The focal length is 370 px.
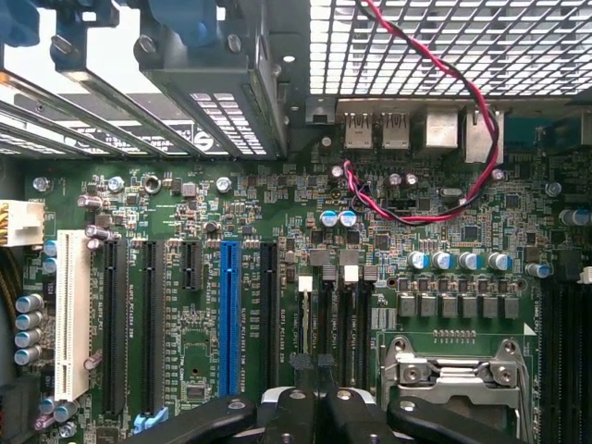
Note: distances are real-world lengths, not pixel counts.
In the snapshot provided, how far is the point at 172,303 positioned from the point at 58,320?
0.180 feet

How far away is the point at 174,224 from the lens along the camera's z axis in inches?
7.65

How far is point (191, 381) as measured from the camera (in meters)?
0.193

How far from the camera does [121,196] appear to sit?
0.642 ft

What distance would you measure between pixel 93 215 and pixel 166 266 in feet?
0.157

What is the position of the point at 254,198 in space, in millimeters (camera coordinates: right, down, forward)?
(-21, -15, 193)

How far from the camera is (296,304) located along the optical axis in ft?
0.625

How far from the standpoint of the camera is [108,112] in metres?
0.172

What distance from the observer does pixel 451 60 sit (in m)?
0.121

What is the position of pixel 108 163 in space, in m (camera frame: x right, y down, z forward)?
(-0.101, -0.034, 0.196)

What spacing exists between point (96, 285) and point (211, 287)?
0.206 ft

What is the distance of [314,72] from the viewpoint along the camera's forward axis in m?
0.134

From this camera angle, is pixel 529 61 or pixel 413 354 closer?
pixel 529 61

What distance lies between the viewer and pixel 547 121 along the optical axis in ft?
0.574

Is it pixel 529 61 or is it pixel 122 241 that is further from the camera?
pixel 122 241

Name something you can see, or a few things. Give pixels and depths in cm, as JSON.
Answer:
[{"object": "CPU socket", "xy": [453, 374], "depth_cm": 18.2}, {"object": "motherboard", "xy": [443, 230], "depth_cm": 18.9}]
